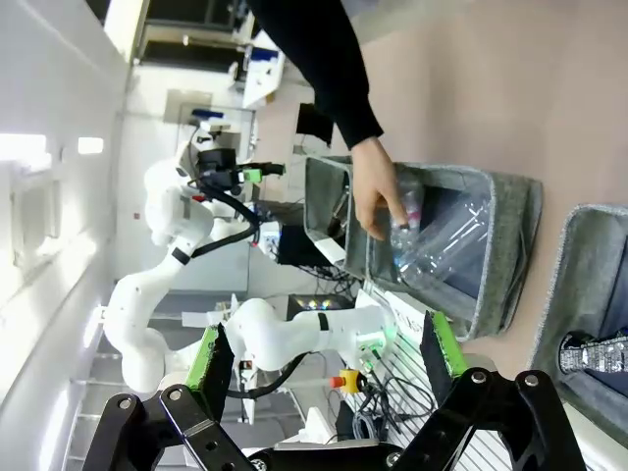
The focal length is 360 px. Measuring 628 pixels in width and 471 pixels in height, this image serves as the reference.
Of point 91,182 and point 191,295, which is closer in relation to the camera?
point 91,182

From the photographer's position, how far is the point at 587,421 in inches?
10.21

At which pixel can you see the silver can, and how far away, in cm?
[593,353], 28.1 cm

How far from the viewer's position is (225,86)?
15.720ft

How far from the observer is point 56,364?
2.391 meters

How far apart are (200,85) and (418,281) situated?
4.987 metres

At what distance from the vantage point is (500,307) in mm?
423

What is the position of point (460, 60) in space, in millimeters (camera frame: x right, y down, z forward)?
(258, -321, 539)

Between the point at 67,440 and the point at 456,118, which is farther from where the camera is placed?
the point at 67,440

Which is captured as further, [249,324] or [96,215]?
[96,215]

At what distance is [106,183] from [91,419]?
2842 mm

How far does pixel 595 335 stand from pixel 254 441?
10.612ft

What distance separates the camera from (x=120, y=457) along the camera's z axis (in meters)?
0.074

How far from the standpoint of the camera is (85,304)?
130.24 inches

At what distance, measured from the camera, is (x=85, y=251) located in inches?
131.78

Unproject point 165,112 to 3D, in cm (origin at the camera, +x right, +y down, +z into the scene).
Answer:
(-211.4, -184.3, 456.4)

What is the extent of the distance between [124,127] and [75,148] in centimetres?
171.1

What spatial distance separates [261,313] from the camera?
869mm
